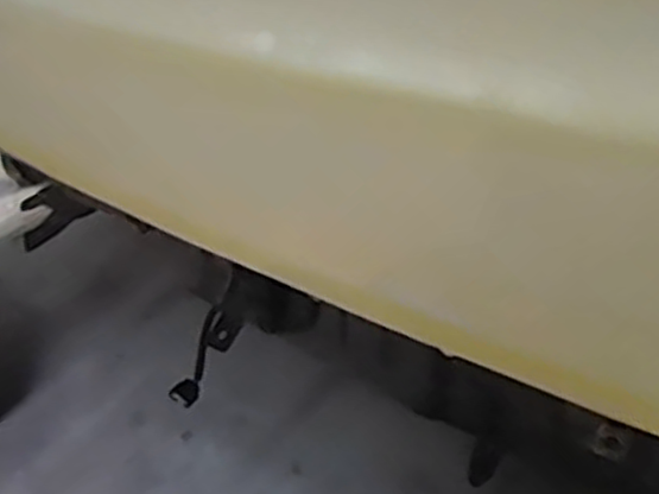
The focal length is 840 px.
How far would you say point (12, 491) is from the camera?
1.221 meters

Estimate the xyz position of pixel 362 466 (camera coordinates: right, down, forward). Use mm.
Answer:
(47, 314, 1209)

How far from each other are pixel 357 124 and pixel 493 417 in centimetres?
36.6

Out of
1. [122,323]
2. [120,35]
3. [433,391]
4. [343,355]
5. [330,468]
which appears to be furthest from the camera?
[122,323]

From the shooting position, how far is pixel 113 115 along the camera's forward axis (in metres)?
0.552

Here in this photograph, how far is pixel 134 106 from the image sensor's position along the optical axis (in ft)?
1.714

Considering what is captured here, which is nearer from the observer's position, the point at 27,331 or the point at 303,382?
the point at 303,382

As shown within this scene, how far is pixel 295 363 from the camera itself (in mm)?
1393

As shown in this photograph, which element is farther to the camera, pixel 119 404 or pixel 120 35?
pixel 119 404

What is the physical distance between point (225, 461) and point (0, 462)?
1.138 feet

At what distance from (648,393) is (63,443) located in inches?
44.30

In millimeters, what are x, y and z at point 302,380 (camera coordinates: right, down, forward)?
(-45, 217, 1364)

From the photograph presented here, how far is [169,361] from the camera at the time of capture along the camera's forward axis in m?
1.441

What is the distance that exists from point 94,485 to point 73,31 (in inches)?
35.82

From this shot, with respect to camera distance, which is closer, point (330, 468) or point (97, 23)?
point (97, 23)

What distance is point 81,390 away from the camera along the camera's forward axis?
4.587ft

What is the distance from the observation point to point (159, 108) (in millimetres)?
498

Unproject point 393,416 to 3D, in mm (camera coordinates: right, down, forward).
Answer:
(96, 254, 1264)

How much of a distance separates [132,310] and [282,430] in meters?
0.443

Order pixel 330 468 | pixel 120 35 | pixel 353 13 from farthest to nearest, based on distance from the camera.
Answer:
pixel 330 468
pixel 120 35
pixel 353 13

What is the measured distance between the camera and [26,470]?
1.253m

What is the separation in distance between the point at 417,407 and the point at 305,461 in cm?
54.3

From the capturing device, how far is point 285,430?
1.289m
